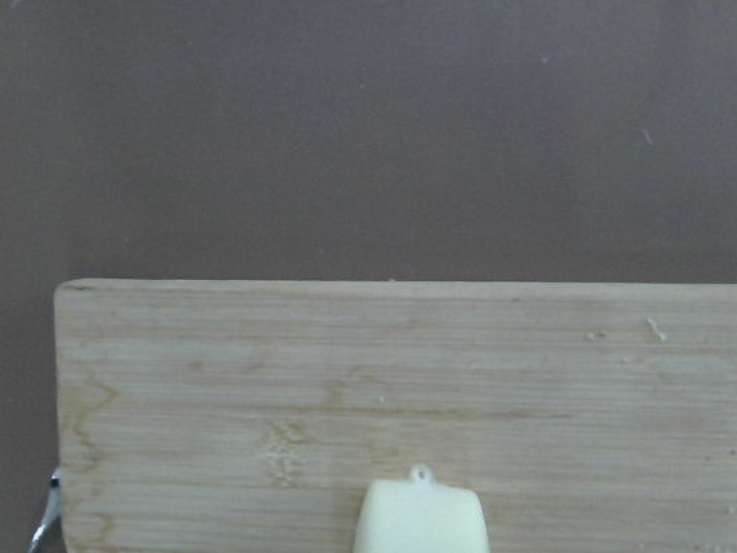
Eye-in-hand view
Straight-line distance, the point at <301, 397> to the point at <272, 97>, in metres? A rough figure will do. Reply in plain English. That's roughly 0.10 m.
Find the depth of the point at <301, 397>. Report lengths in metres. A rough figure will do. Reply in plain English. Estimated at 0.19 m.
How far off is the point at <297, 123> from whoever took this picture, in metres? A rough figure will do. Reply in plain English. Approximately 0.20 m.
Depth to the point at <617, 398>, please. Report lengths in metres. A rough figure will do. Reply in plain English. The camera is 0.19 m from the point at <617, 398>.
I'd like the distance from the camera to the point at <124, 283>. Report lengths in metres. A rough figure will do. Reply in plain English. The depth is 0.20 m.
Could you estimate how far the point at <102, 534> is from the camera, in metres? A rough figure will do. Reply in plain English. Depth: 0.20 m.
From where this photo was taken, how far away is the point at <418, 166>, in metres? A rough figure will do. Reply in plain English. I'd estimate 0.20 m.
